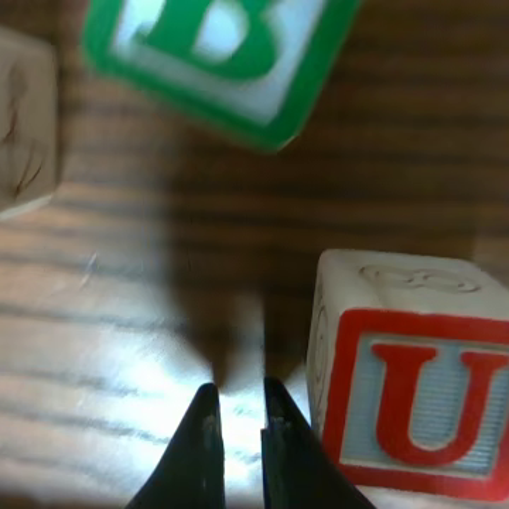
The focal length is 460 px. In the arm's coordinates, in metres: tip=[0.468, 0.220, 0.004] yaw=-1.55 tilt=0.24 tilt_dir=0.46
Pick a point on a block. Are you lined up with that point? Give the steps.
Block: pixel (431, 352)
Where the gripper would land: (231, 396)
Error right in the image: about 0.031 m
Error up in the image: about 0.026 m
Image right, in the arm's axes = (cos(yaw), sin(yaw)) = (cos(-1.55), sin(-1.55)) = (0.021, -1.000)
Image up, in the arm's axes = (-sin(yaw), cos(yaw)) = (1.000, 0.021)
Move = error right * image right + error up * image up = 0.031 * (0.021, -1.000) + 0.026 * (1.000, 0.021) = (0.027, -0.030) m
New position = tip + move = (0.468, 0.220) + (0.027, -0.030) = (0.495, 0.190) m
Length of the move = sqrt(0.027^2 + (-0.030)^2) = 0.040 m
Lined up (within 0.02 m)? 0.040 >= 0.02, so no
